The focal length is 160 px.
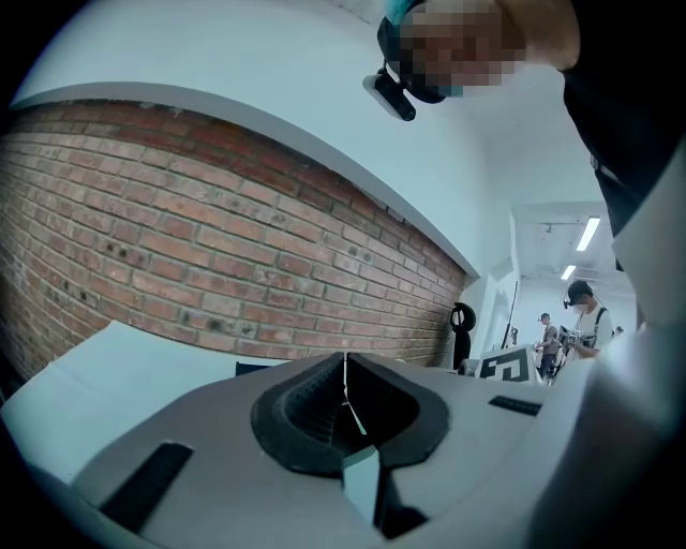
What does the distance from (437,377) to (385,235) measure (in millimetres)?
669

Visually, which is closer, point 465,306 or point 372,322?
point 372,322

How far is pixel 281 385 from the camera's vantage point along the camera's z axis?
0.210 feet

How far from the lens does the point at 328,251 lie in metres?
0.556

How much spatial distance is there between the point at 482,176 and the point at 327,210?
1642 mm

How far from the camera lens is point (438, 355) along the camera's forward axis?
1097 millimetres

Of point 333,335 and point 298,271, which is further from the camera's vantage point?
point 333,335

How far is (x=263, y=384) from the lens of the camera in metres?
0.063

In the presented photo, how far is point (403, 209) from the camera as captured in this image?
606mm

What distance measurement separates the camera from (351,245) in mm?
601

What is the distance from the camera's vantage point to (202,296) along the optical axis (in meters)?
0.366

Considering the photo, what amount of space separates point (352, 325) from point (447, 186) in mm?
846

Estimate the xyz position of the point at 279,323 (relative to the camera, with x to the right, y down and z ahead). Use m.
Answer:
(-0.208, 0.160, 0.486)

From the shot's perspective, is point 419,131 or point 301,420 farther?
point 419,131

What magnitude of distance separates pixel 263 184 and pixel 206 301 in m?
0.381

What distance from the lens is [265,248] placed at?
450mm

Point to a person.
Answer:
(584, 321)

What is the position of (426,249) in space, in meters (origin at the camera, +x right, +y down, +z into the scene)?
(0.464, -0.138, 0.854)
